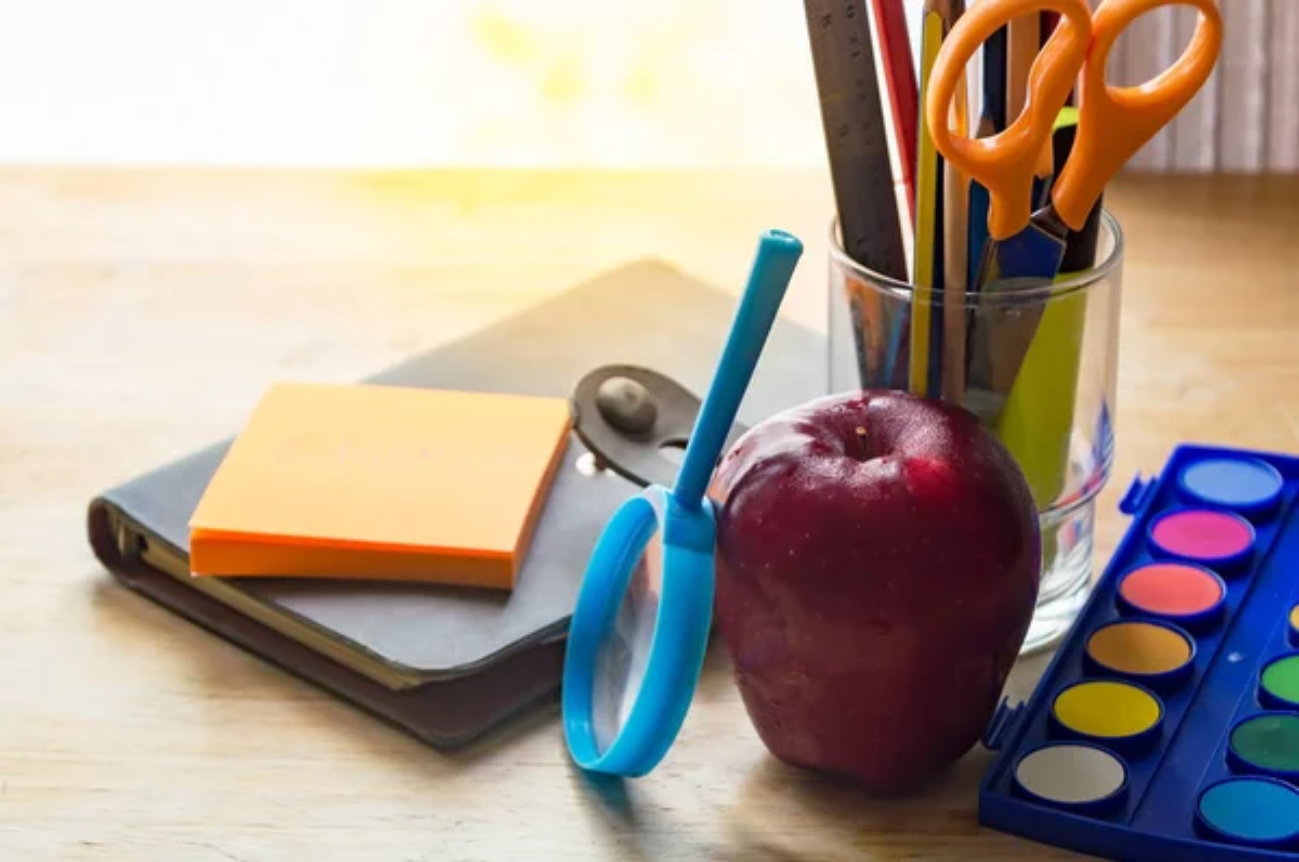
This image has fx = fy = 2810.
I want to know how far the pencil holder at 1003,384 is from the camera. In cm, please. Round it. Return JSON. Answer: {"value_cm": 63}
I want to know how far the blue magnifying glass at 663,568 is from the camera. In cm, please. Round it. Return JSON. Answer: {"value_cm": 60}
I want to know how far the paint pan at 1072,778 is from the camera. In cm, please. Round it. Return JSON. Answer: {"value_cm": 59}
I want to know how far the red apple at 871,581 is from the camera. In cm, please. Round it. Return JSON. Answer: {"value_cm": 58}
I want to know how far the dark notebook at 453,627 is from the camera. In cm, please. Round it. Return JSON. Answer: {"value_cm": 64}
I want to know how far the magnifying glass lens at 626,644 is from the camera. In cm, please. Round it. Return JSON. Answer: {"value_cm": 63}
